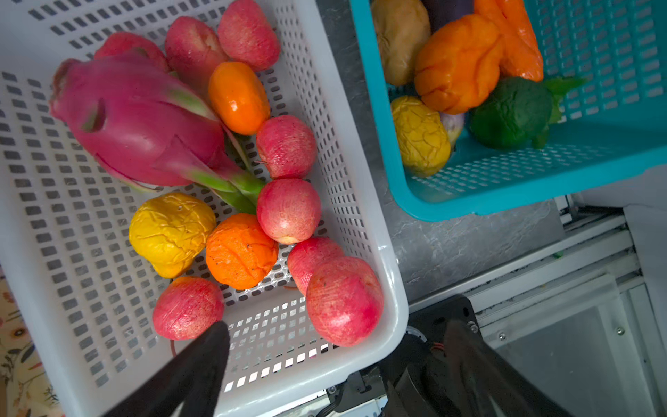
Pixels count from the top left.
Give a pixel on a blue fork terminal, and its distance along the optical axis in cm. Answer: I can't tell, because I don't see any blue fork terminal.
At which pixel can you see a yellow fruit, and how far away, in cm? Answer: (171, 230), 20.7 centimeters
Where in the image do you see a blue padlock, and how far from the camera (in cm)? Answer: The camera can't see the blue padlock from here.
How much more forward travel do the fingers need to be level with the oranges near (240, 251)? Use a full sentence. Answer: Depth-wise, along the approach, the oranges near (240, 251) lies in front of the fingers by 11.3 centimeters.
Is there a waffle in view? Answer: No
